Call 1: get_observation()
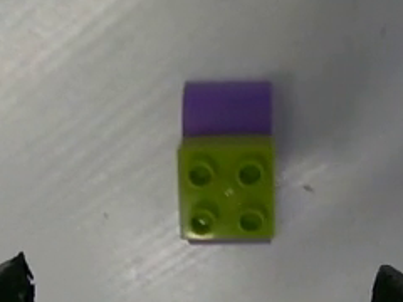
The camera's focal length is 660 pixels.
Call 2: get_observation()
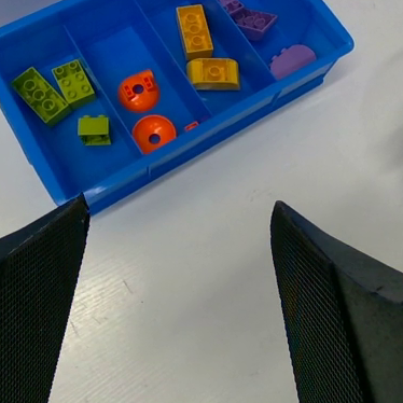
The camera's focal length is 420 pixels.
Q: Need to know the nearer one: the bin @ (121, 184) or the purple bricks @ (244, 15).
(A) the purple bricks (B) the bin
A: (B) the bin
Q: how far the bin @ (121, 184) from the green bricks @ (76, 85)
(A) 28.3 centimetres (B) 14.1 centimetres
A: (B) 14.1 centimetres
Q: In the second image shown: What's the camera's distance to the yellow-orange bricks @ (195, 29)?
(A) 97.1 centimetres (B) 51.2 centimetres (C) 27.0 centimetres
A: (B) 51.2 centimetres
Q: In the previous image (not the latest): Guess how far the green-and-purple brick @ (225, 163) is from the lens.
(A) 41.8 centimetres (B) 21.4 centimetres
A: (B) 21.4 centimetres
